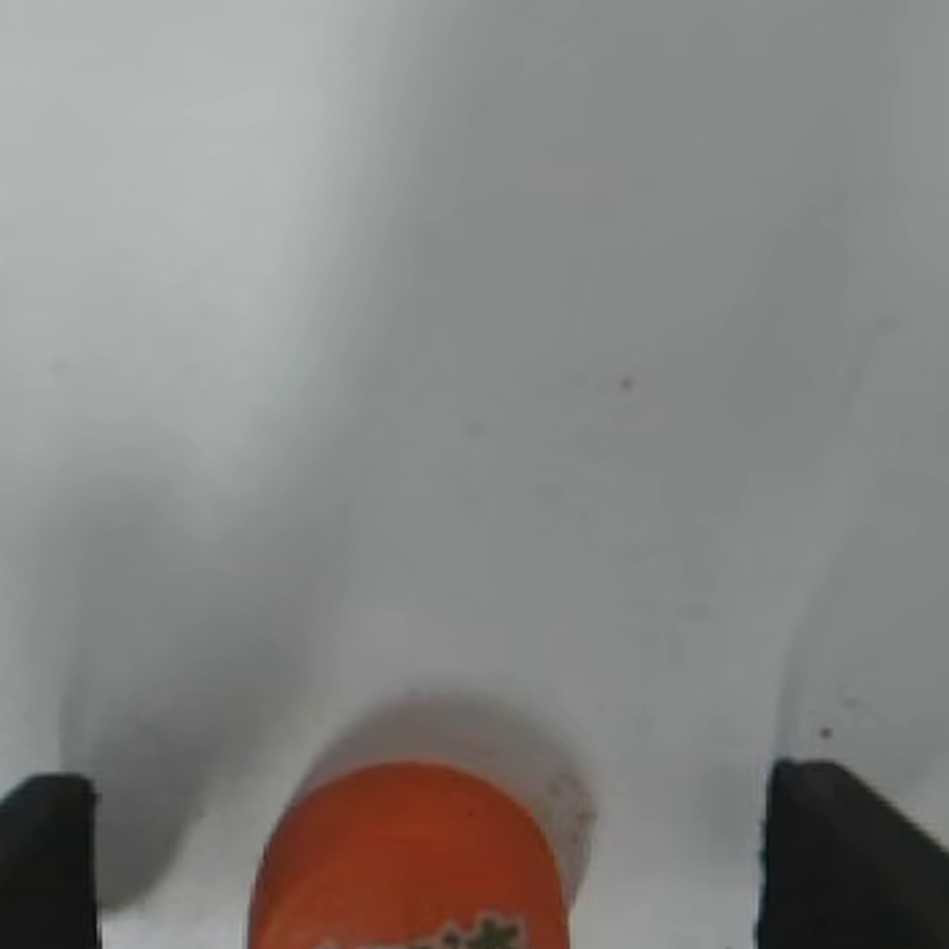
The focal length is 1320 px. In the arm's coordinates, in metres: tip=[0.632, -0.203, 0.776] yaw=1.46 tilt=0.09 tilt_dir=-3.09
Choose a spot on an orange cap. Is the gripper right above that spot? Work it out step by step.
Orange cap: at (407, 920)
Going straight down, the gripper lands at: (440, 871)
Error right in the picture ~ -0.003 m
Error up in the picture ~ 0.005 m, after correcting for the viewing angle (in raw pixels, the point is below the landing spot)
Picture right, in the arm's axes = (cos(yaw), sin(yaw)) = (cos(1.46), sin(1.46)) = (0.111, 0.994)
Picture up, in the arm's axes = (-sin(yaw), cos(yaw)) = (-0.994, 0.111)
Move = error right * picture right + error up * picture up = -0.003 * (0.111, 0.994) + 0.005 * (-0.994, 0.111) = (-0.005, -0.002) m
Goal = tip + move = (0.632, -0.203) + (-0.005, -0.002) = (0.627, -0.205) m
Distance to move = sqrt((-0.005)**2 + (-0.002)**2) = 0.005 m
Lined up (within 0.02 m)? 0.005 < 0.02, so yes
